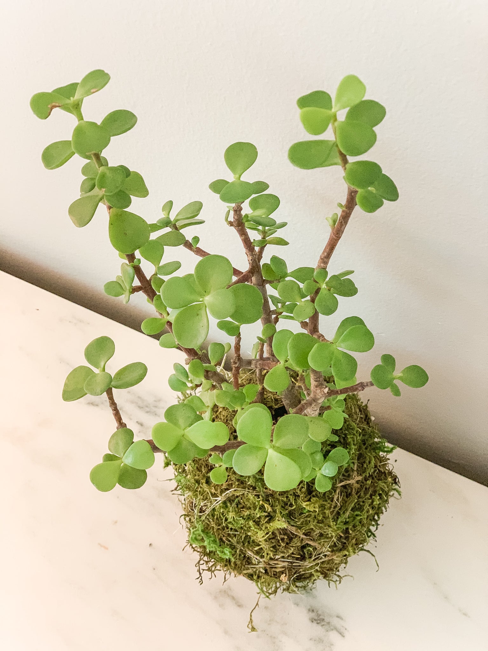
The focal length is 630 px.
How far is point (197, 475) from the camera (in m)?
0.375
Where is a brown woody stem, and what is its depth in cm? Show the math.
Position in the image: (114, 409)
Edges: (107, 388), (121, 427)
Apparent span = sqrt((121 - 107)**2 + (427 - 388)**2) = 41 px
Real span ~ 1.9 cm
Distance from the camera = focal length * real span / apparent span = 630 * 1.9 / 41 = 29.2 cm
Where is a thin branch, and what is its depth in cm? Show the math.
Position in the image: (326, 394)
Edges: (293, 409), (370, 381)
Apparent span = sqrt((370 - 293)**2 + (409 - 381)**2) = 82 px
Real span ~ 3.8 cm
Distance from the camera = focal length * real span / apparent span = 630 * 3.8 / 82 = 29.2 cm
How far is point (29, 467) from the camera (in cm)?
46.2
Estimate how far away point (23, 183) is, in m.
0.465
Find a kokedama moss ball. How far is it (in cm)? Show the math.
Position in the image: (291, 515)
Edges: (191, 544), (394, 476)
Apparent span = sqrt((394 - 191)**2 + (544 - 476)**2) = 214 px
Real span ~ 12.1 cm
Distance from the camera = focal length * real span / apparent span = 630 * 12.1 / 214 = 35.6 cm
